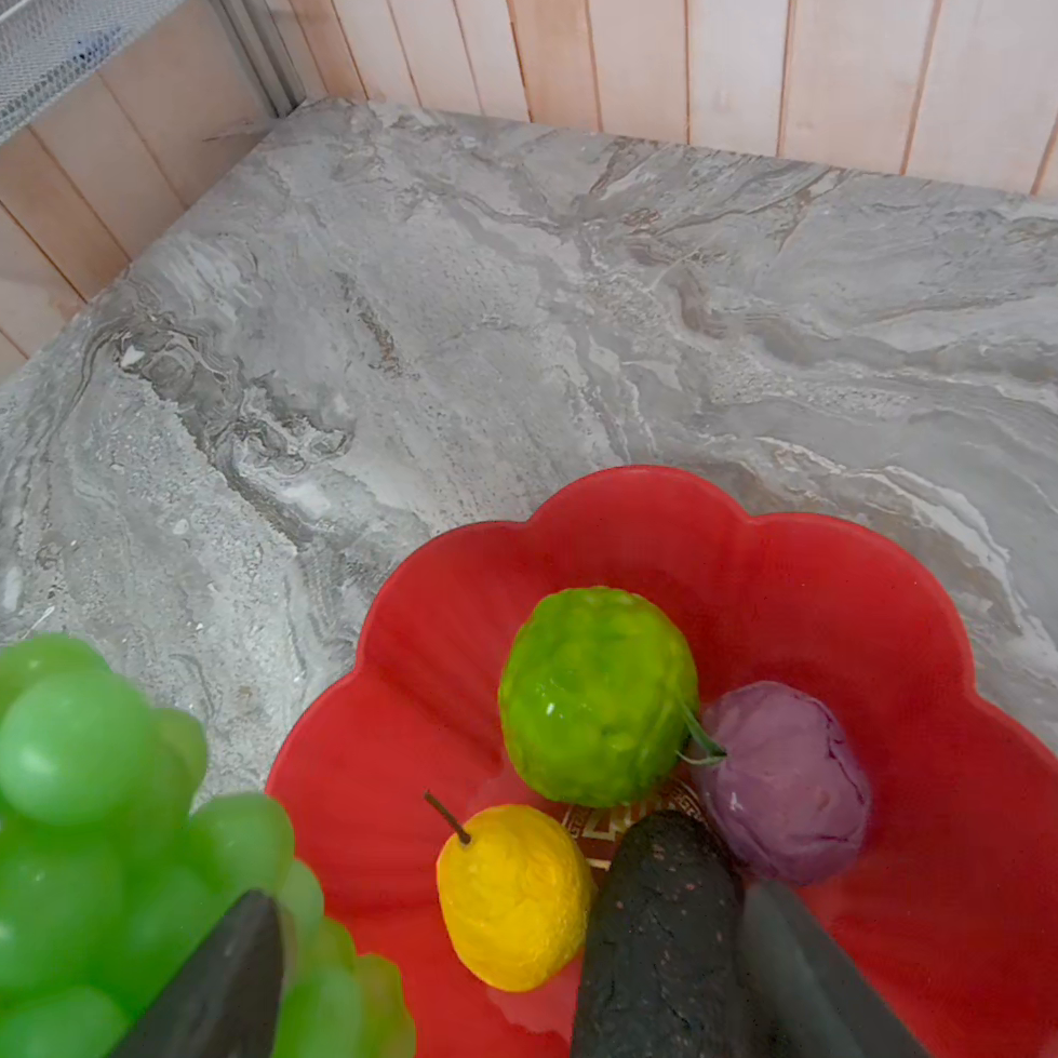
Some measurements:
Cropping slivers off the image's upper edge, which object is lost sooner, the bumpy lime-green ball at column 599, row 699 or the yellow lemon?
A. the yellow lemon
B. the bumpy lime-green ball
Answer: B.
A crop window is centered on the purple ball at column 790, row 781. To re-center it on the yellow lemon, which way should it slide, left or right?
A. left
B. right
Answer: A.
To help someone find the purple ball at column 790, row 781, should I tell them to look left of the yellow lemon in the image?
A. no
B. yes
Answer: A.
Calling sorted(objects, key=lambda o: o.y) on pixel coordinates with y pointing down, which is last, the bumpy lime-green ball at column 599, row 699 or the yellow lemon?
A. the yellow lemon
B. the bumpy lime-green ball
Answer: A.
